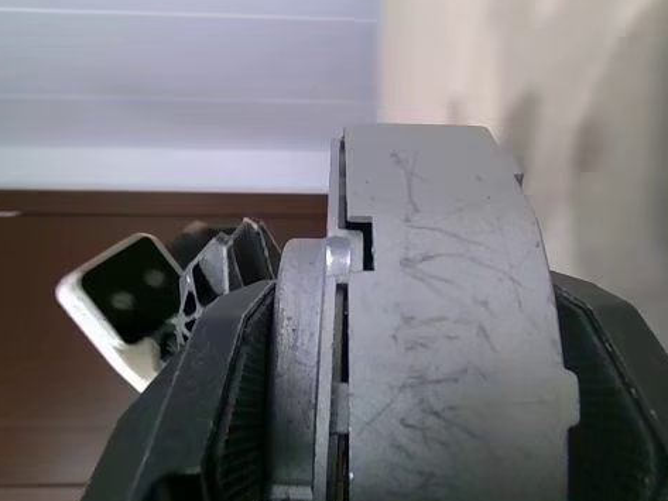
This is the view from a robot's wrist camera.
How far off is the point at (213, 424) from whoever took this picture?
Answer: approximately 6.4 cm
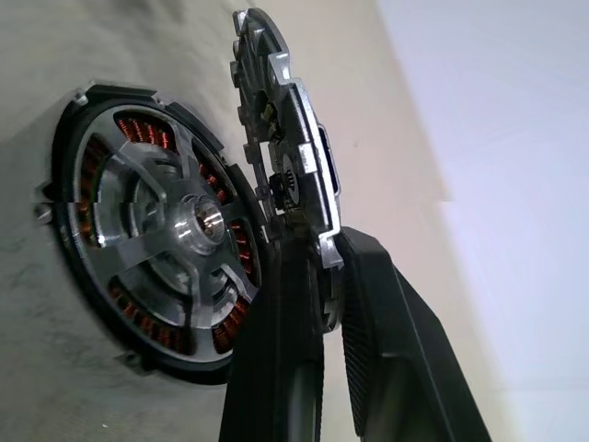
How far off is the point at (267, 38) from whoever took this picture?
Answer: approximately 9.6 cm
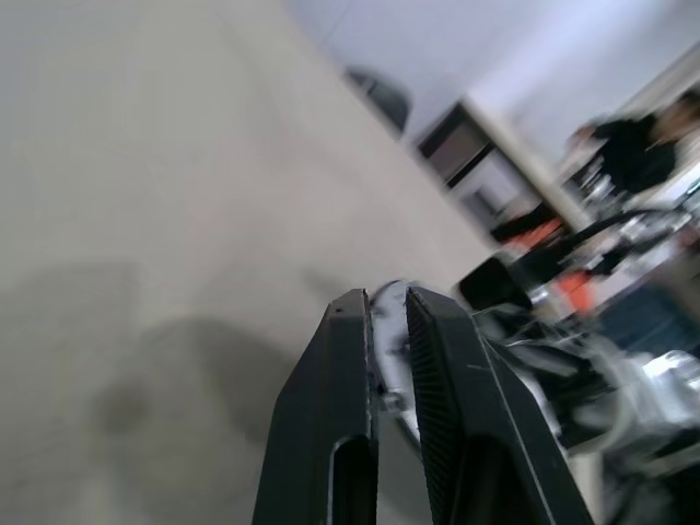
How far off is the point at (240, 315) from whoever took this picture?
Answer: approximately 20.8 cm
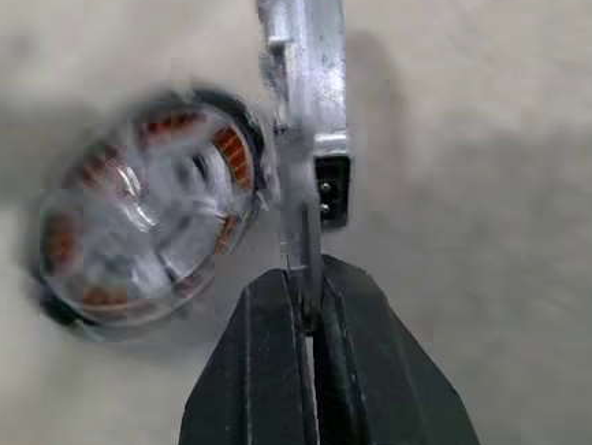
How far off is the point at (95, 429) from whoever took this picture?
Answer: approximately 14.8 cm
